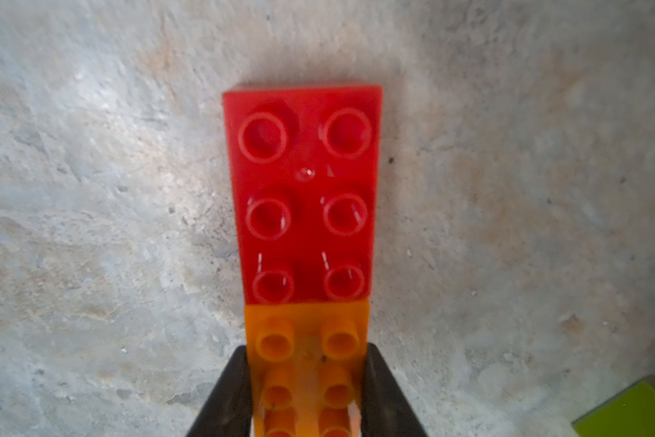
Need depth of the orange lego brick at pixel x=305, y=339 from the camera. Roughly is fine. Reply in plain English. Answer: It's about 81 millimeters away.
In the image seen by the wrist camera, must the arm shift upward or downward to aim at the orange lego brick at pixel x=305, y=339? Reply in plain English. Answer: Up.
